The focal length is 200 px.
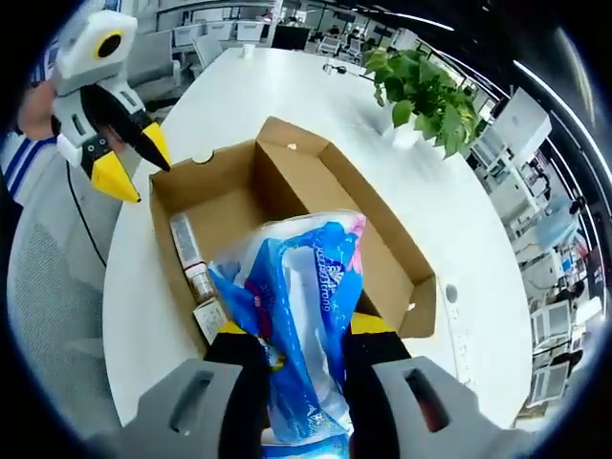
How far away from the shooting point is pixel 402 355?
0.060 m

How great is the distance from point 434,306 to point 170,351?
318 mm

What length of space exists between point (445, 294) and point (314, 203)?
309 mm

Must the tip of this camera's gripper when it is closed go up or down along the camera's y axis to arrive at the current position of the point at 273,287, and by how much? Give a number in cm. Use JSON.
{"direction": "up", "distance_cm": 3.2}

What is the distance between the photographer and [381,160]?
45.8 cm

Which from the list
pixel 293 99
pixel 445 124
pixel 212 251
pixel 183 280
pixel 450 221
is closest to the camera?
pixel 183 280

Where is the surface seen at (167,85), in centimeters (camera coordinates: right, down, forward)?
(-117.1, -118.7, 107.7)

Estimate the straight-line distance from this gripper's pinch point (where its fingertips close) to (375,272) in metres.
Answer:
0.111

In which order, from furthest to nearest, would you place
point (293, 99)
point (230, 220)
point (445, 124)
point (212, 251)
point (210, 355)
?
1. point (293, 99)
2. point (445, 124)
3. point (230, 220)
4. point (212, 251)
5. point (210, 355)

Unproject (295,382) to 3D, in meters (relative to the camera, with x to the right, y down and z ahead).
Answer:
(-0.005, 0.065, 0.065)

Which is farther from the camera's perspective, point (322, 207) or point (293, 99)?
point (293, 99)

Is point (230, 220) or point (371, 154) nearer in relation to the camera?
point (230, 220)

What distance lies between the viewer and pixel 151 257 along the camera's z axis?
0.219 metres

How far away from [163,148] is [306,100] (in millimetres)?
536

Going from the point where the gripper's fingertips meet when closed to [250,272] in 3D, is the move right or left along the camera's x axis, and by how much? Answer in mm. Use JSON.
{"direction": "left", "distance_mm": 36}

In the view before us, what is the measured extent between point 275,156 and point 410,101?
1.112 feet

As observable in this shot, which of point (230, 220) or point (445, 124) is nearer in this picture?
point (230, 220)

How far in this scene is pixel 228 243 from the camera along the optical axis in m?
0.258

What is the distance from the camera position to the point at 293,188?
222 mm

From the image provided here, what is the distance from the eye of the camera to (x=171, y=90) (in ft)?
3.657

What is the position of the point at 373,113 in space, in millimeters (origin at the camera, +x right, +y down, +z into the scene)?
(242, -410, 622)

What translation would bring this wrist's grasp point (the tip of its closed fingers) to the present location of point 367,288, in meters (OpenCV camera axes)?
(0.048, 0.005, 0.055)

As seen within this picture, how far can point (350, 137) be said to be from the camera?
479 mm

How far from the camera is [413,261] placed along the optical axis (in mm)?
277

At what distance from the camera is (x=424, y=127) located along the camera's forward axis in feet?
1.247

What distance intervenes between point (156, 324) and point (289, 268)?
234 millimetres

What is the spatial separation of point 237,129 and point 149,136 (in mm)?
305
